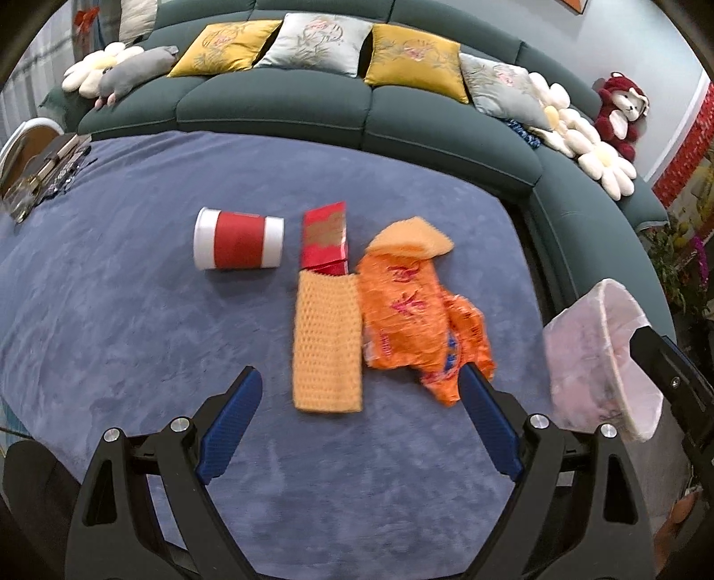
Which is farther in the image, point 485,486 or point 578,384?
point 578,384

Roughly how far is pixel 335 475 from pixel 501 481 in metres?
0.173

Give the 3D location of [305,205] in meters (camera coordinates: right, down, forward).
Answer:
(-0.070, -0.113, 0.353)

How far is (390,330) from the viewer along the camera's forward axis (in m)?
0.247

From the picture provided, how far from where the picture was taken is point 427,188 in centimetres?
43.1

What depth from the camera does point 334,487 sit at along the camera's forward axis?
0.187m

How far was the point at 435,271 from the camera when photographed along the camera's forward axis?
1.089 ft

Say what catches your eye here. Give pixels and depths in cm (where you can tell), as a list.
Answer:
- blue-covered table (112, 321)
- red carton (325, 243): 29.9 cm
- crumpled orange plastic wrapper (420, 326): 24.3 cm

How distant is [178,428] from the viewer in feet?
0.214

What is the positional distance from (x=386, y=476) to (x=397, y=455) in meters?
0.023

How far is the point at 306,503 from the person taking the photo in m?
0.175

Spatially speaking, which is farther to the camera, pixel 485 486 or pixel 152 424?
pixel 485 486

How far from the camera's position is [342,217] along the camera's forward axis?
30.9 centimetres

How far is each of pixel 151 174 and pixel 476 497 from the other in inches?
24.84

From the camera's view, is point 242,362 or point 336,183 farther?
point 336,183

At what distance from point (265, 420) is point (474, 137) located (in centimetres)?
99.2

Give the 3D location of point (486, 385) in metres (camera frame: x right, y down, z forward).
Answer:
(0.048, 0.036, 0.091)

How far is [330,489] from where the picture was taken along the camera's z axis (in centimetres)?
18.5
